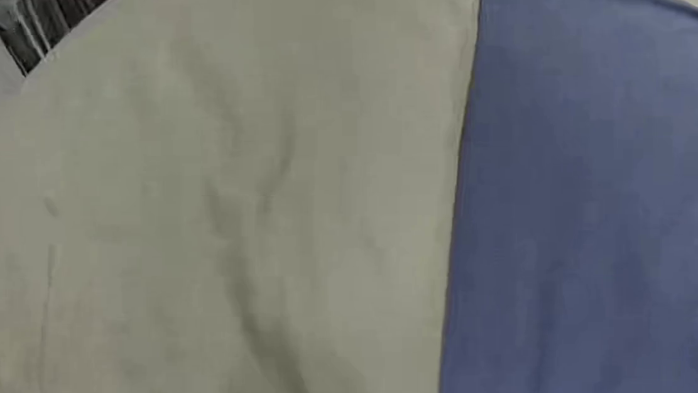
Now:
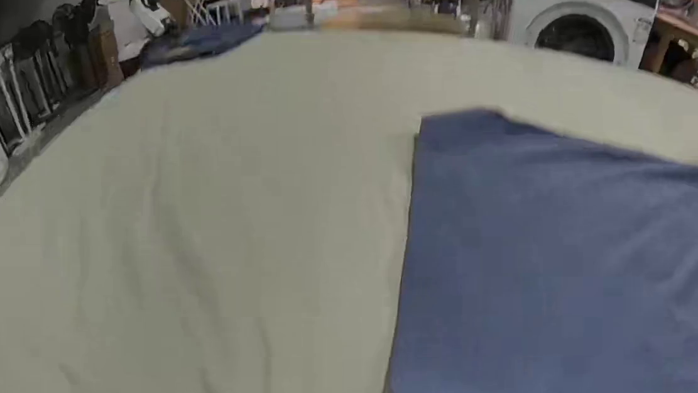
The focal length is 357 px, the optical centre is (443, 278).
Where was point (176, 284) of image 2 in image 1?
[192, 92]
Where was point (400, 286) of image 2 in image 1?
[469, 75]
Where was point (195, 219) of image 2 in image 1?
[221, 38]
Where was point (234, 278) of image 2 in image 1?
[260, 74]
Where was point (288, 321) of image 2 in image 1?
[324, 104]
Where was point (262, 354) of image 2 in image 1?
[285, 139]
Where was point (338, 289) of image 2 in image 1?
[390, 75]
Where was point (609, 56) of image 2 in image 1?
out of view
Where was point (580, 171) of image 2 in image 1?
[665, 17]
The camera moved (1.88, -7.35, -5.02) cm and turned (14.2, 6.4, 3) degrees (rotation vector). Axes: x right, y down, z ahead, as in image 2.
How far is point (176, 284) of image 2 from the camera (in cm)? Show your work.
Match in image 1: (192, 92)
Lens distortion: too large to triangulate
Depth by eye ≈ 23.1 cm
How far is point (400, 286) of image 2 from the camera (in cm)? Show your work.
Match in image 1: (469, 75)
Lens distortion: too large to triangulate
Depth by eye ≈ 25.6 cm
